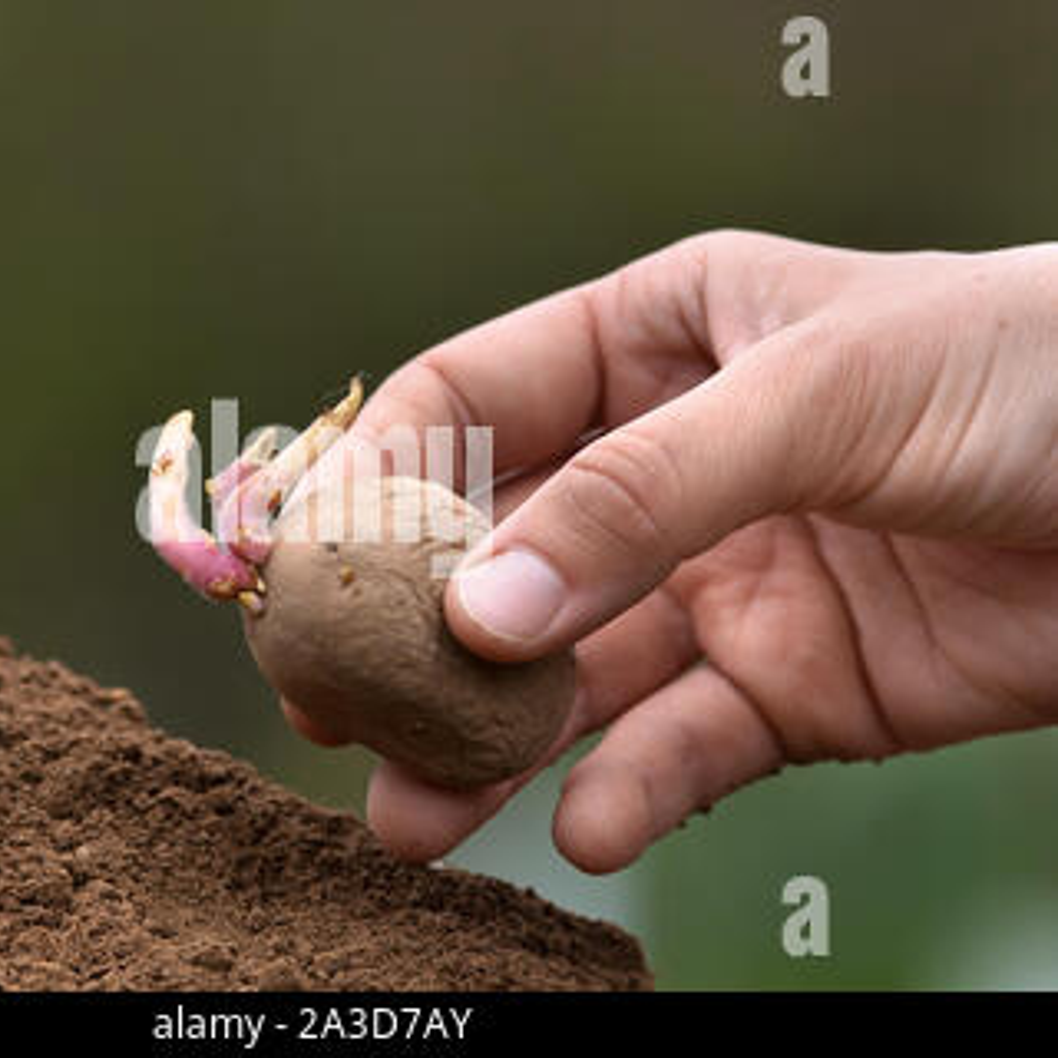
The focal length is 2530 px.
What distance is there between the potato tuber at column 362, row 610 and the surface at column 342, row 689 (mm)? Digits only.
13
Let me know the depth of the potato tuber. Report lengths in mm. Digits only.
366
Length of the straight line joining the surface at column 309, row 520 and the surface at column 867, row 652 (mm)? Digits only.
148
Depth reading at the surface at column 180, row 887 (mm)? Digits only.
373
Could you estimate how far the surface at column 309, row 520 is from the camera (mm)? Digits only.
374
